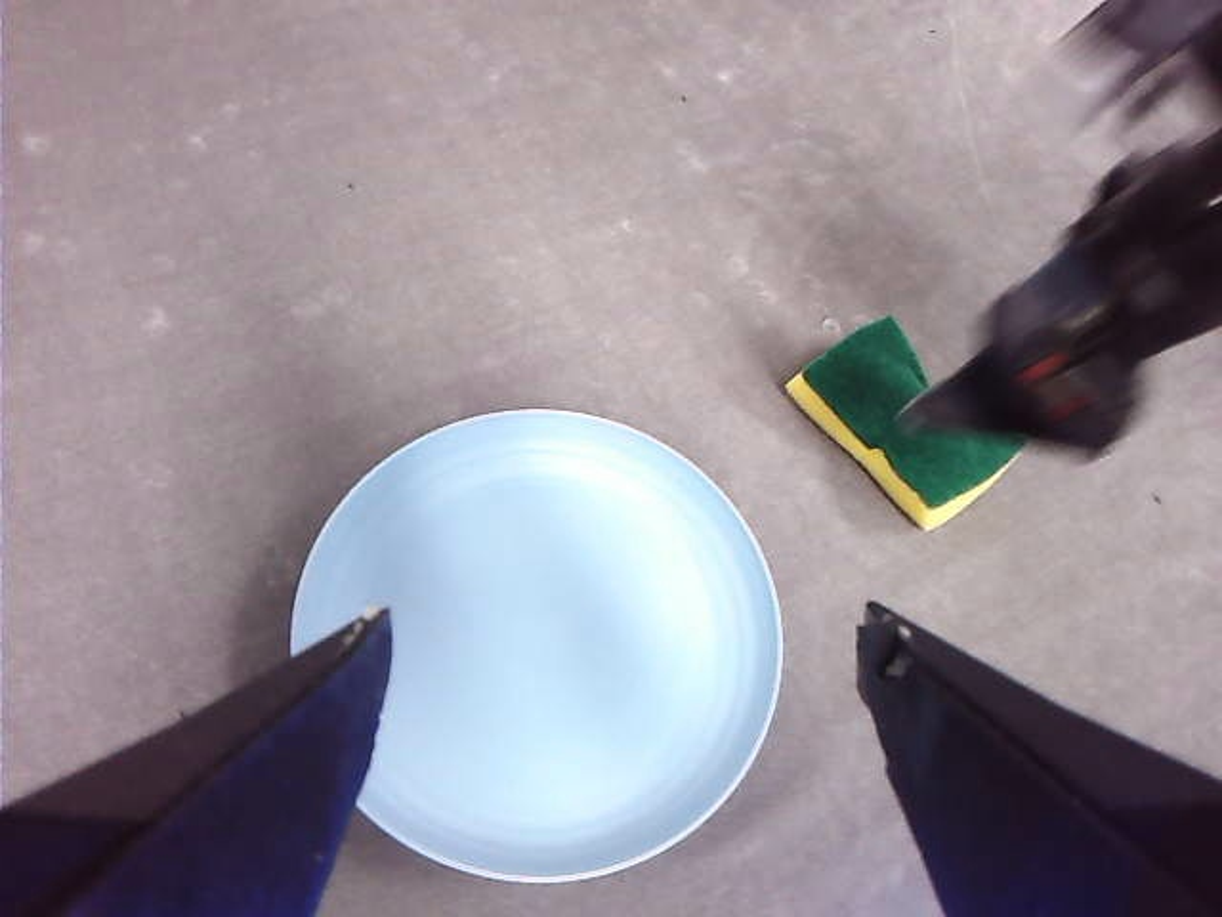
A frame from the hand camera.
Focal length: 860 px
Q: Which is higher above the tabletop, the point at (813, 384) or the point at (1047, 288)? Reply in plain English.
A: It's the point at (1047, 288).
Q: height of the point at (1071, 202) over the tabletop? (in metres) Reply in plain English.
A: It's 0.000 m up.
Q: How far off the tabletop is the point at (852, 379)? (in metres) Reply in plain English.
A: Its height is 0.035 m.
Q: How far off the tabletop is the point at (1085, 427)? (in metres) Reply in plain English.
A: It's 0.134 m up.
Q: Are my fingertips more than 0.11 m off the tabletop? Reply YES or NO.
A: YES
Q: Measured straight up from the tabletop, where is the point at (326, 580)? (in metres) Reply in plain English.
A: It's 0.019 m up.
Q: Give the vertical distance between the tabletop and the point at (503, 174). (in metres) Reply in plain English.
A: Its height is 0.000 m.
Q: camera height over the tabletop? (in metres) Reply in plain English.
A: The camera is at 0.372 m.
